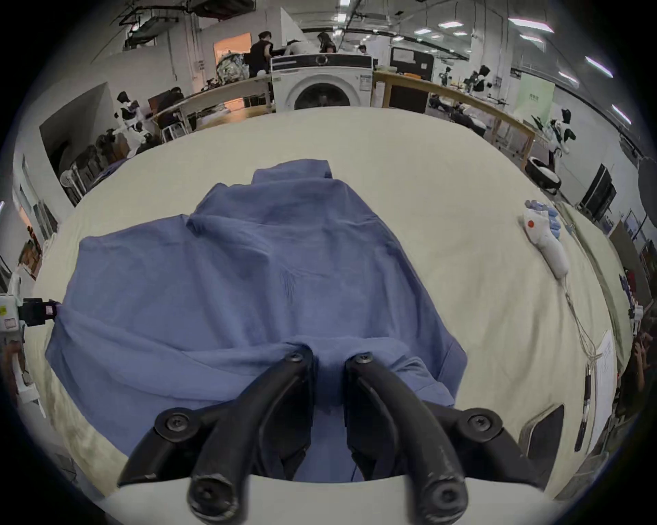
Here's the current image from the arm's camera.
Seen from the camera, point 385,301 lies at a depth of 5 inches.
As the crow flies, point 210,212 to point 492,205 is 16 inches.
In the depth comparison of point 210,212 and point 196,318, the closer one is point 196,318.
The depth at point 454,288 is 6 inches.
